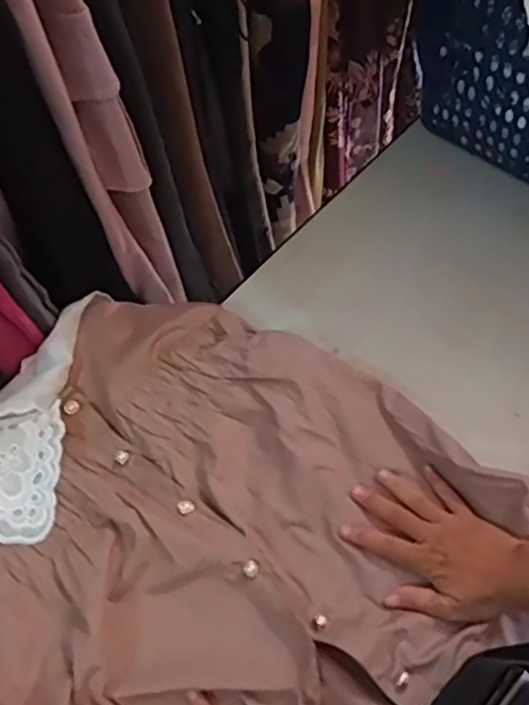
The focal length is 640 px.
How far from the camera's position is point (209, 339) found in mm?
647

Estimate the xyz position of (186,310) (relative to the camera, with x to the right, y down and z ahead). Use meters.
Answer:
(-0.074, -0.043, 0.651)

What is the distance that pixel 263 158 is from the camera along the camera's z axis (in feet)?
2.46

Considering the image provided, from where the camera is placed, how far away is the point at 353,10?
65.2 centimetres

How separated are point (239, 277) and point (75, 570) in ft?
1.24

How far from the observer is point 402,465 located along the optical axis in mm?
600

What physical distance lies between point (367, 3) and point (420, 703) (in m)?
0.65

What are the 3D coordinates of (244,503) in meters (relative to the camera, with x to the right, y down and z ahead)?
(-0.015, 0.134, 0.589)

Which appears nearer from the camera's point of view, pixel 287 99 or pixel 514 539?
pixel 514 539

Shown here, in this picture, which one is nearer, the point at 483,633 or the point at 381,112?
the point at 483,633

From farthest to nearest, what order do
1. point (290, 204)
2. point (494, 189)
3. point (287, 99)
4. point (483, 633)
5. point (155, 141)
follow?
point (290, 204)
point (494, 189)
point (287, 99)
point (155, 141)
point (483, 633)

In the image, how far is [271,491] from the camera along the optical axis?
0.59 meters

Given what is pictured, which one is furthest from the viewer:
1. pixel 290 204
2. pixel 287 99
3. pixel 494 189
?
pixel 290 204

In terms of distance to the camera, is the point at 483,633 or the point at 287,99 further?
the point at 287,99

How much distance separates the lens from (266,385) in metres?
0.60

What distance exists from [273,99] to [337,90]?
11.8 centimetres

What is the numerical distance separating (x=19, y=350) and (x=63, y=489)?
5.70 inches

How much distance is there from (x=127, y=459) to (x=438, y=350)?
0.34m

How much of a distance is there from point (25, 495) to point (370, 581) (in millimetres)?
306

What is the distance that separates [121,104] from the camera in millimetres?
527

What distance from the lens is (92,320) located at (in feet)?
2.21

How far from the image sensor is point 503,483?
0.54 meters

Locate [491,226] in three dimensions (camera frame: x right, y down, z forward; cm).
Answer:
(28.0, -15.6, 75.4)
